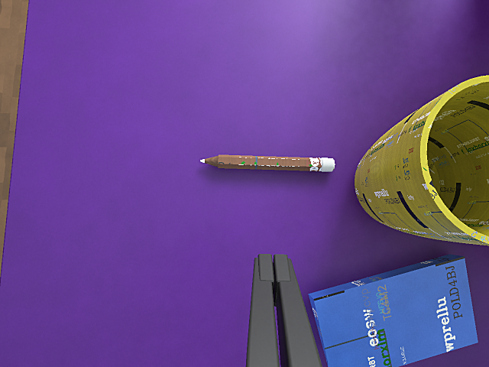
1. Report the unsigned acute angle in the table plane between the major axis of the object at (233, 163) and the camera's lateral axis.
Approx. 1°.
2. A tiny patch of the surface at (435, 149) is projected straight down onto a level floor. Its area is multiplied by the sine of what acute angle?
Approx. 10°.
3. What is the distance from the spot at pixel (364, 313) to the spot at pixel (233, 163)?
Approx. 5.2 inches.
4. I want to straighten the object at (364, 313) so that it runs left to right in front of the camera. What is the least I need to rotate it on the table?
Approx. 14°.
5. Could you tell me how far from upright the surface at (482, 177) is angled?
Approx. 5°.
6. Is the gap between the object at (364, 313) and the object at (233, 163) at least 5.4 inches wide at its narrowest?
No.
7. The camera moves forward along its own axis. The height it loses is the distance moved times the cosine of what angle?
Approx. 7°.
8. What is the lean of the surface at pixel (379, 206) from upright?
Approx. 5°.
